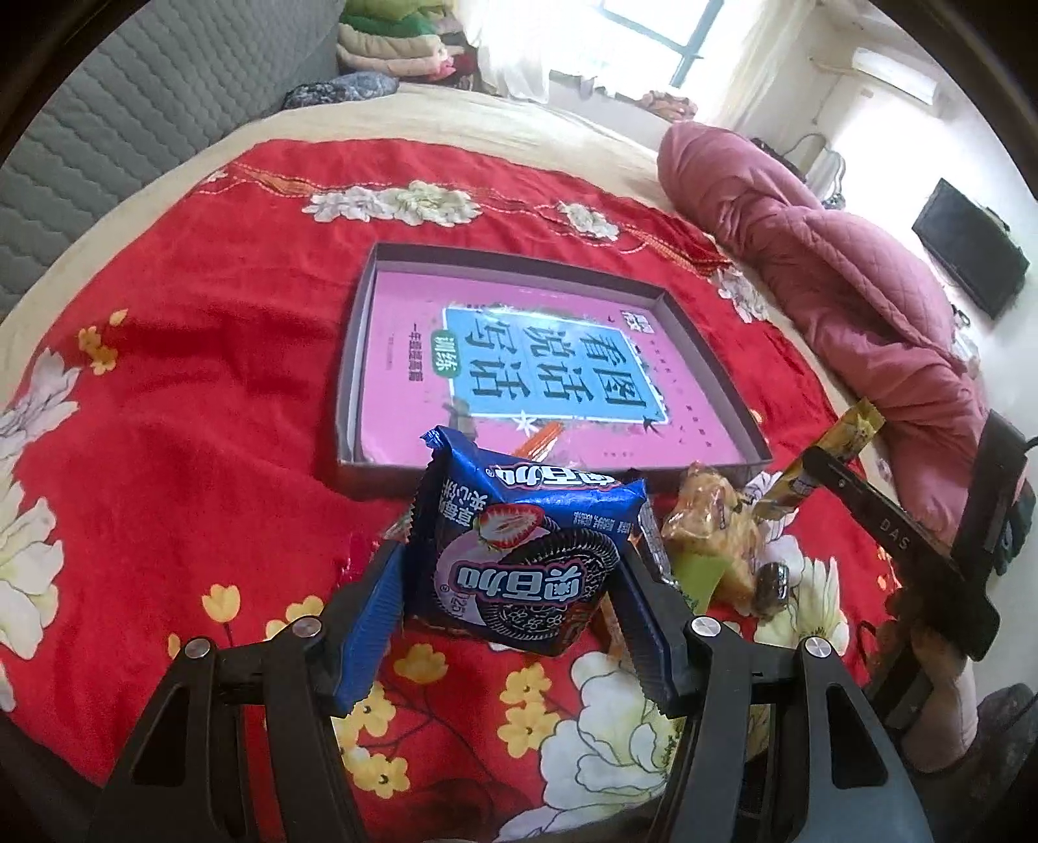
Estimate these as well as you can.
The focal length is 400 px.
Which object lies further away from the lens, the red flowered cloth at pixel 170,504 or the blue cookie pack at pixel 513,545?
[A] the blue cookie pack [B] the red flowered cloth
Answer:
B
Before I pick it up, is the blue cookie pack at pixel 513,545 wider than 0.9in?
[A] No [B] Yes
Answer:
B
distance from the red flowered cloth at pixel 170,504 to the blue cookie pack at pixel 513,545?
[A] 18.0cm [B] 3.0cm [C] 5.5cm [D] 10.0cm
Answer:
A
